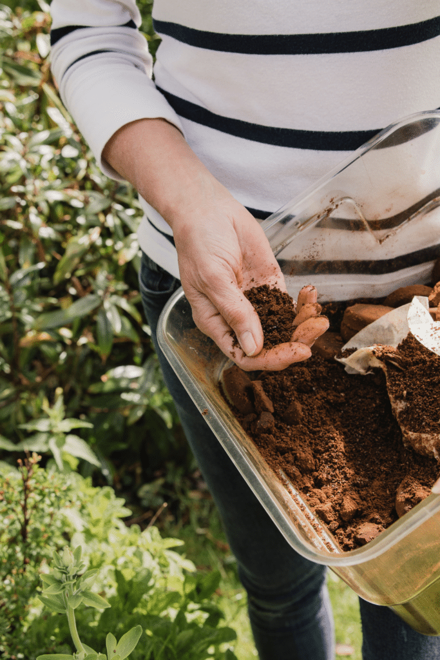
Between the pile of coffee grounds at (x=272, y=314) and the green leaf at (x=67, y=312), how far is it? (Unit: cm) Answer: 44.0 centimeters
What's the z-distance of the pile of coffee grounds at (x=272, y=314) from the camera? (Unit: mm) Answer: 504 millimeters
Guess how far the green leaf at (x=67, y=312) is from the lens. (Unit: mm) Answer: 882 millimeters
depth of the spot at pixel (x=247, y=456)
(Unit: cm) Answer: 48.0 centimeters
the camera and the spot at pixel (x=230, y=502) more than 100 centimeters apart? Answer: no
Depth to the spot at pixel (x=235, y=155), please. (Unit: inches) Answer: 22.7 inches
